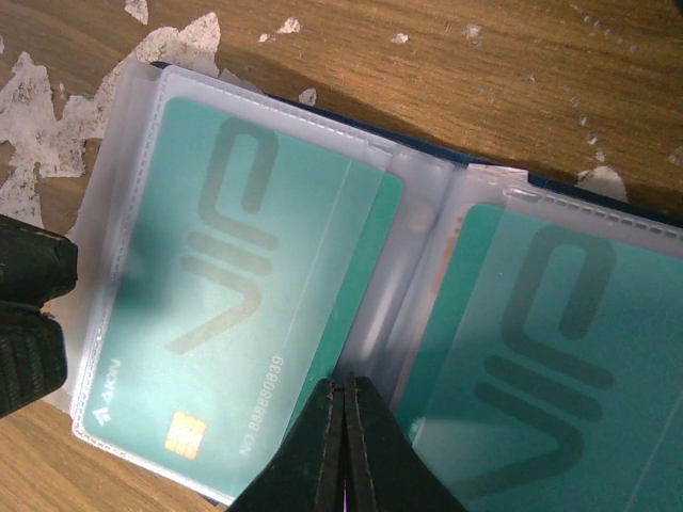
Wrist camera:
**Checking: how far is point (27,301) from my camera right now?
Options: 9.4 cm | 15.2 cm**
9.4 cm

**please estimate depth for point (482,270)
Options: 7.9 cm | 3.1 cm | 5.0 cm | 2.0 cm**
7.9 cm

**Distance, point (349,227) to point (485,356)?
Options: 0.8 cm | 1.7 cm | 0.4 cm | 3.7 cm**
3.7 cm

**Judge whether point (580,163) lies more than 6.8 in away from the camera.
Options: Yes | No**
No

